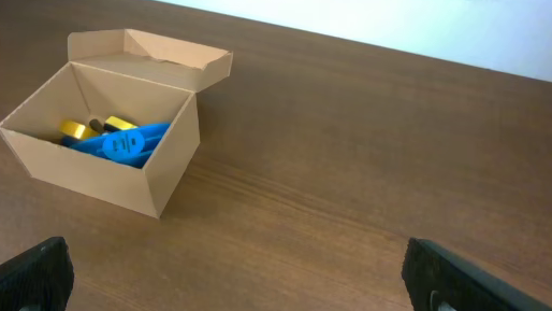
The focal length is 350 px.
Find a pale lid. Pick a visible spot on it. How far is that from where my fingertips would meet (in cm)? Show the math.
Where the fingertips would meet: at (239, 255), depth: about 9.5 cm
Pale lid: at (187, 65), depth: about 57.6 cm
Ahead = object depth - fingertip depth = 57.6 - 9.5 = 48.1 cm
Right of the fingertips: about -8.8 cm
Down from the fingertips: about -13.6 cm
Total distance = sqrt(ahead^2 + right^2 + down^2) = sqrt(48.1^2 + (-8.8)^2 + (-13.6)^2) = 50.8 cm
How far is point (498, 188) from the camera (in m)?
0.474
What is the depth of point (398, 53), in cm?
68.9
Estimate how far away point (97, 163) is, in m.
0.387
